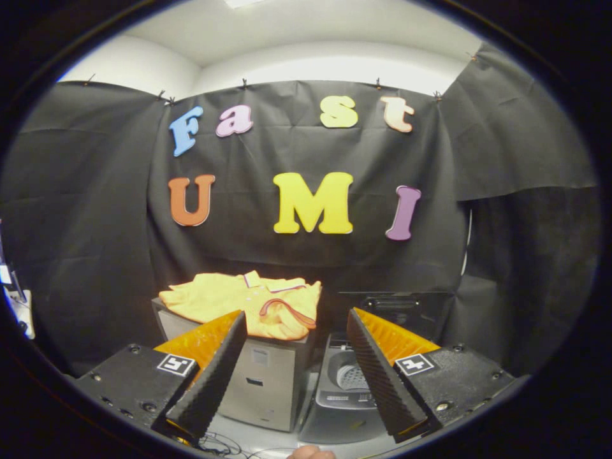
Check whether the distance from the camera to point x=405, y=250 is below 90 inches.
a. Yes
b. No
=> a
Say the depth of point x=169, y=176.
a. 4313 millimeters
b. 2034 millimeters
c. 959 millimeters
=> c
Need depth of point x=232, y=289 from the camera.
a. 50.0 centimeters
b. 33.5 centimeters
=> a
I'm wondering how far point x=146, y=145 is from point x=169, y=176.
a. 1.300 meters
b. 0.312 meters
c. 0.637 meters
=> b
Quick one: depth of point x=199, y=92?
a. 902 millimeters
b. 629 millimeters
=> a
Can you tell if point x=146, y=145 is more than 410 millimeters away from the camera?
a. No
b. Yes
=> b
